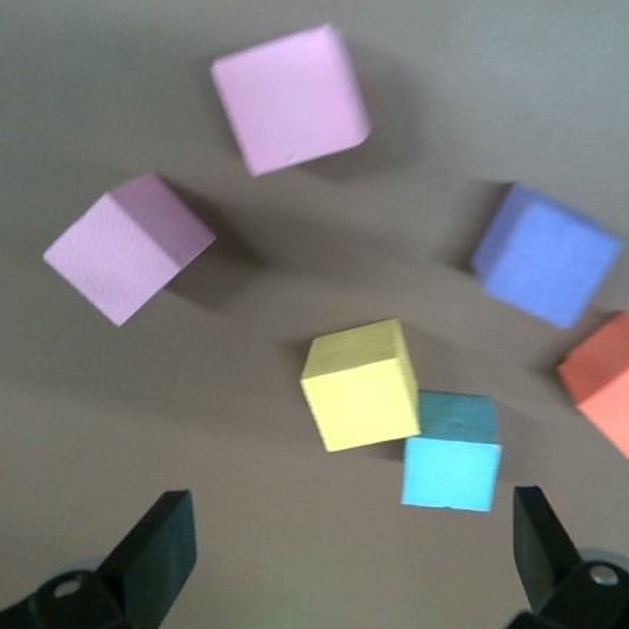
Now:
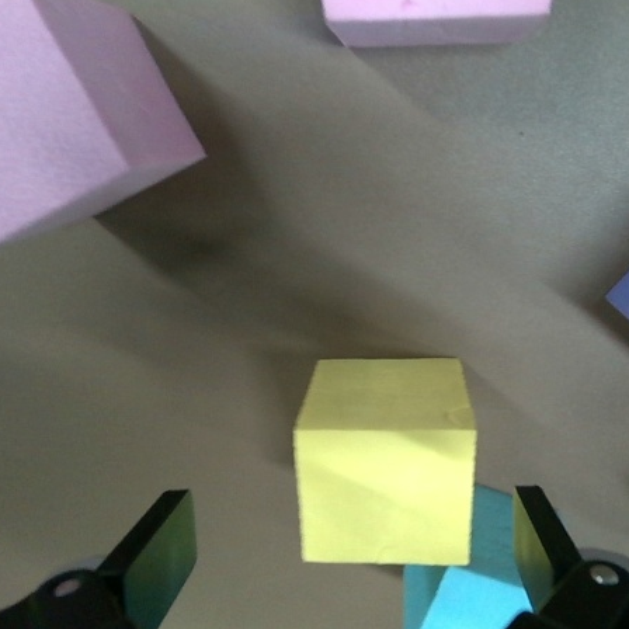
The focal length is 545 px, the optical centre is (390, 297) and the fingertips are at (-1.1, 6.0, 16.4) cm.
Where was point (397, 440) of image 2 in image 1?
[357, 373]
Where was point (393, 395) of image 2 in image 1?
[355, 348]
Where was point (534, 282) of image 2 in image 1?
[426, 262]
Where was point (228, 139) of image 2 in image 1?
[225, 225]
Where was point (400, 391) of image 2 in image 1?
[359, 345]
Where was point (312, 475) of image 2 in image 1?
[317, 403]
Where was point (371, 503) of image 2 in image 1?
[353, 412]
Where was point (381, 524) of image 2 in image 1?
[362, 423]
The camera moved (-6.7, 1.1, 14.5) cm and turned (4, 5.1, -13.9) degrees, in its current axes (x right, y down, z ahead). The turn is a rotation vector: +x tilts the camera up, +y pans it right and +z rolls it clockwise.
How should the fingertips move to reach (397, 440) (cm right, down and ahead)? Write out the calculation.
Match in image 1: (357, 373)
Lens distortion: small
With the camera's turn undone = (357, 373) rotated by (-4, -5.1, 13.9) degrees = (285, 397)
Shift in x = 285 − 397 = -112 px
Pixels from centre = 285 − 390 = -105 px
Depth = (focal length × move right − pixels from centre × move ahead) ÷ shift = (545 × (-6.7) − (-105) × 14.5) ÷ (-112) = (-3651.5 − (-1522.5)) ÷ (-112) = -2129 ÷ (-112) = 19.0 cm
Right of the camera = (x − centre x) × depth ÷ focal length = (397 − 390) × 19.0 ÷ 545 = 0.2 cm
Down from the camera = (y − centre y) × depth ÷ focal length = (440 − 297) × 19.0 ÷ 545 = 5.0 cm
Offset = (right, down, depth) − fingertips = (0.2, 5.0, 19.0) − (-1.1, 6.0, 16.4) = (1.3, -1.0, 2.6) cm
If I closed now, would that point be between the fingertips? no
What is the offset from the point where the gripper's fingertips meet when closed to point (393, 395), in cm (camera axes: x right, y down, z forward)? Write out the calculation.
Match in image 1: (355, 348)
Lens distortion: small
With the camera's turn undone = (355, 348) rotated by (-4, -5.1, 13.9) degrees = (290, 371)
Shift in x = 290 − 393 = -103 px
Pixels from centre = 290 − 390 = -100 px
Depth = (focal length × move right − pixels from centre × move ahead) ÷ shift = (545 × (-6.7) − (-100) × 14.5) ÷ (-103) = (-3651.5 − (-1450)) ÷ (-103) = -2201.5 ÷ (-103) = 21.4 cm
Right of the camera = (x − centre x) × depth ÷ focal length = (393 − 390) × 21.4 ÷ 545 = 0.1 cm
Down from the camera = (y − centre y) × depth ÷ focal length = (395 − 297) × 21.4 ÷ 545 = 3.8 cm
Offset = (right, down, depth) − fingertips = (0.1, 3.8, 21.4) − (-1.1, 6.0, 16.4) = (1.2, -2.2, 5.0) cm
If I closed now, would that point be between the fingertips? no
